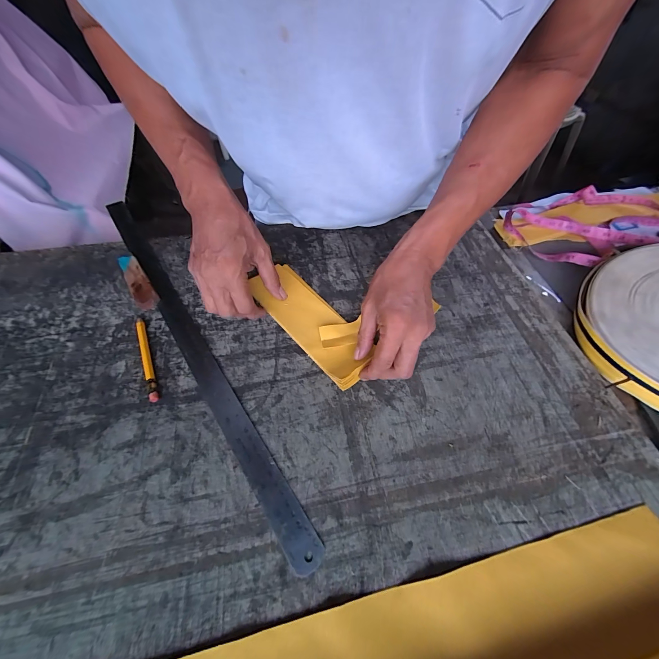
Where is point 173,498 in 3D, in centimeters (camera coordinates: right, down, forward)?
(-14.2, 15.5, 26.3)

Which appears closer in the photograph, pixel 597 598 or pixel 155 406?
pixel 597 598

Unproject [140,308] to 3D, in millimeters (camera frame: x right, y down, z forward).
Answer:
(-254, -29, 386)

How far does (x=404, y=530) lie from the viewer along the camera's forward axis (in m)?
0.25

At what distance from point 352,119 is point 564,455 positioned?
1.191 ft

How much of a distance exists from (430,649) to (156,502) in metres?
0.25

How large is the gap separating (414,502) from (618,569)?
0.16 m

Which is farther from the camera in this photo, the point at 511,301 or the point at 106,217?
the point at 106,217

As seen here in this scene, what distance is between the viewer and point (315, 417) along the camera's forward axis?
0.988ft

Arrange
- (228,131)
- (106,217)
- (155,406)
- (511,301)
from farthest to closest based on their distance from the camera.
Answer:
(106,217)
(511,301)
(155,406)
(228,131)

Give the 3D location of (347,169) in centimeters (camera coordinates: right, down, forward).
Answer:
(1.8, -16.0, 28.7)

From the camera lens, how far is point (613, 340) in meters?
0.33

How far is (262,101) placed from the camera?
0.22 meters

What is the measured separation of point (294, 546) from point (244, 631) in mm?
61

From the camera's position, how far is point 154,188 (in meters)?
1.69

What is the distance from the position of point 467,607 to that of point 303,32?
41.3 cm

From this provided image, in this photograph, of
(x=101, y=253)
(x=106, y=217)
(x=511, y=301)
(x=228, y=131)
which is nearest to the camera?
(x=228, y=131)

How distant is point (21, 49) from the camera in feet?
3.79

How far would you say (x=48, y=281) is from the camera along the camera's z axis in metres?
0.42

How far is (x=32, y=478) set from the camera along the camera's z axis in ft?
0.90

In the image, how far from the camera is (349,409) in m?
0.30

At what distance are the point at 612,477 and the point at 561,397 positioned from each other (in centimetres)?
7.8

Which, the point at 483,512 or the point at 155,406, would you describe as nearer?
the point at 483,512
